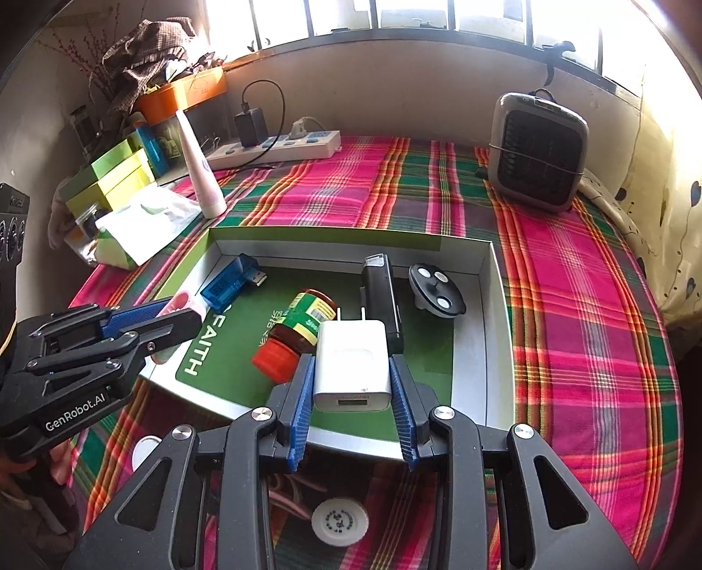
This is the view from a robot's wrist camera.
Query: I'd like the distance from the camera to the white USB charger at [352, 366]. (in meters) Tell me briefly.
Result: Close to 0.111 m.
Query: how far between the plaid cloth at [571, 307] and the shallow box at [494, 307]
(in meters) Tell me briefly.
Result: About 0.094 m, straight-line.
Query: How much more remote from the camera is the small heater at [538, 149] than the red-capped bottle at [294, 336] in meters? Tell me briefly.
Result: The small heater at [538, 149] is 0.065 m farther back.
Query: Tell me how far it is between the red-capped bottle at [294, 336] and the power strip at [281, 147]. (in meters) Tell me briefly.
Result: That's roughly 0.360 m.
Query: If I'm looking through this camera, how far away is the point at [434, 260] in meters? Tell me briefly.
Result: Around 0.196 m.
Query: Not the pixel distance, the real one: how far is the blue USB stick at [231, 280] from the small heater at [538, 149] in meters? Tell me briefly.
Result: Around 0.335 m.
Query: Could you estimate how far the blue USB stick at [231, 280] is from the camera in meters? Tell me briefly.
Result: 0.202 m.
